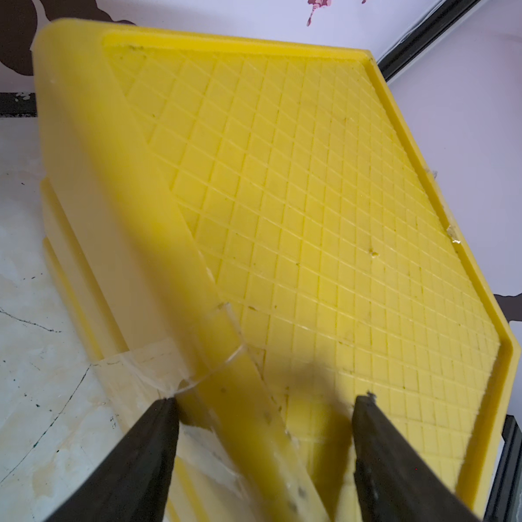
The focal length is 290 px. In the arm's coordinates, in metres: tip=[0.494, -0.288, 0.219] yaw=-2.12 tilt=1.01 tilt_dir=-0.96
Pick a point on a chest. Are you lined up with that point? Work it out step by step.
Chest: at (311, 181)
Going straight down, the gripper lands at: (258, 414)
Gap right in the picture ≈ 0.015 m
Gap up in the picture ≈ 0.081 m
Picture right, in the arm's axes = (cos(yaw), sin(yaw)) = (cos(-2.12), sin(-2.12)) = (-0.522, -0.853)
Picture up, in the arm's axes = (-sin(yaw), cos(yaw)) = (0.853, -0.522)
Move = gap right × picture right + gap up × picture up = 0.015 × (-0.522, -0.853) + 0.081 × (0.853, -0.522) = (0.061, -0.055) m
Target = tip + move = (0.494, -0.288) + (0.061, -0.055) = (0.555, -0.343) m
Length of the move = √(0.061² + (-0.055)²) = 0.082 m
Lined up (within 0.02 m)? 0.082 ≥ 0.02, so no
